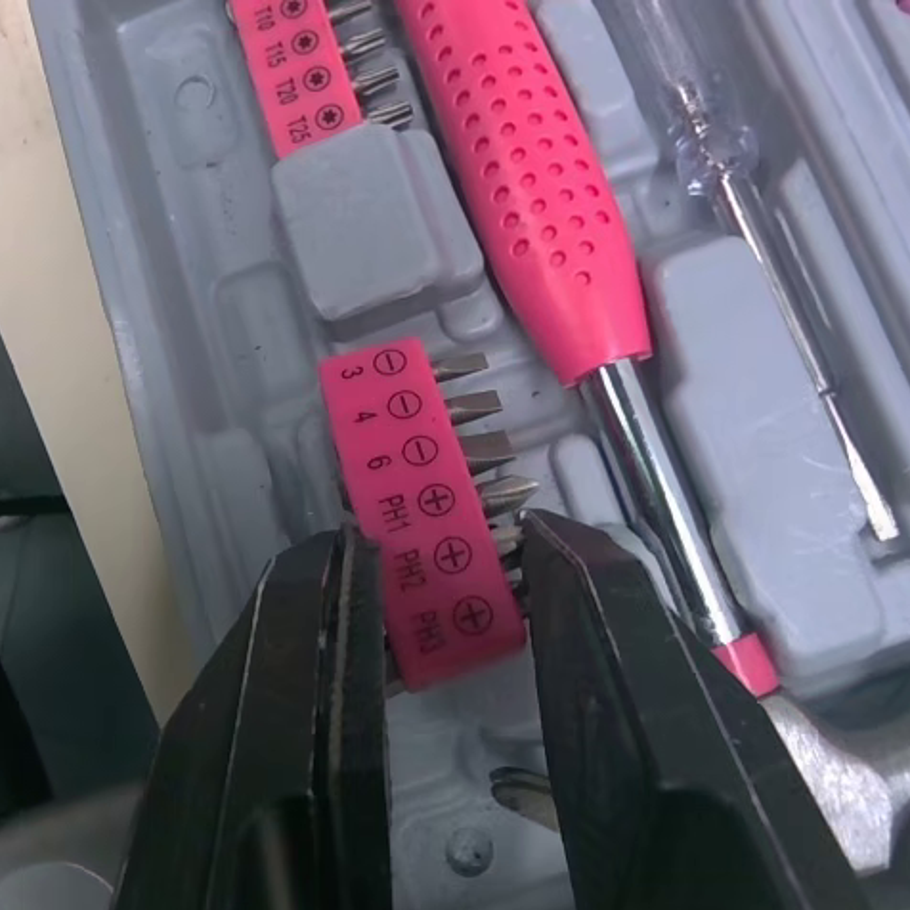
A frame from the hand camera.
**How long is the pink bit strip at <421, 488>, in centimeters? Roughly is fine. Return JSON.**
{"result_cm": 5}

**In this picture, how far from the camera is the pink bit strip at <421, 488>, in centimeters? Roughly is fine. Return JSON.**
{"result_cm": 10}

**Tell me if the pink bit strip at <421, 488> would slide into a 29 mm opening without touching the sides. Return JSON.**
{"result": true}

